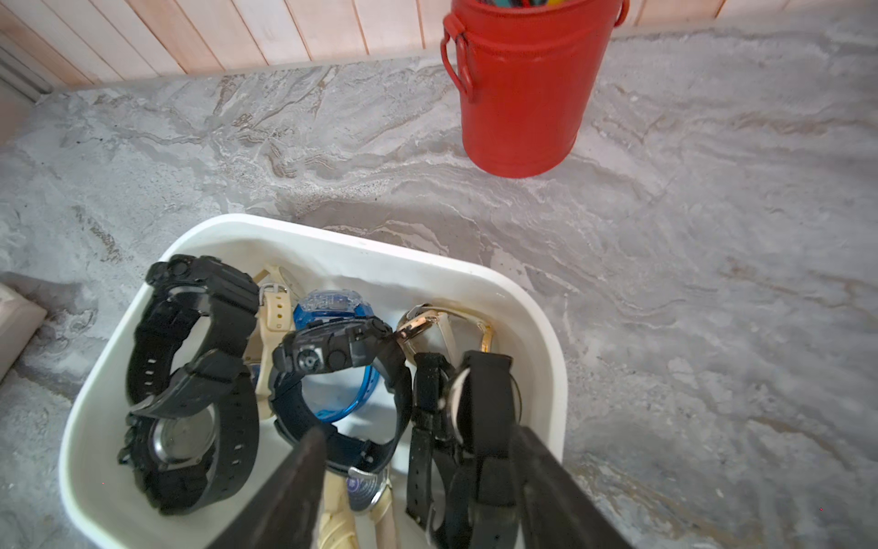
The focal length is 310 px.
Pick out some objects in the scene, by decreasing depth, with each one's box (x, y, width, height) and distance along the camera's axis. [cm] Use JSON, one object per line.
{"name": "beige wristwatch", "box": [244, 265, 55, 155], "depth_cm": 18.3}
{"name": "blue wristwatch", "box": [294, 290, 86, 133], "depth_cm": 18.0}
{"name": "black wristwatch", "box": [118, 255, 141, 259], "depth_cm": 17.8}
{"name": "red metal bucket", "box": [441, 0, 188, 178], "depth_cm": 17.4}
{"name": "white plastic bin", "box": [59, 214, 508, 335], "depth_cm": 15.7}
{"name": "beige wristwatch", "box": [369, 483, 30, 66], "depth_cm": 15.7}
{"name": "black wristwatch", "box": [271, 317, 141, 159], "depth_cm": 14.6}
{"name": "black wristwatch", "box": [407, 351, 112, 198], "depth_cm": 14.5}
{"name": "beige wristwatch", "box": [317, 471, 42, 78], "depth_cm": 12.9}

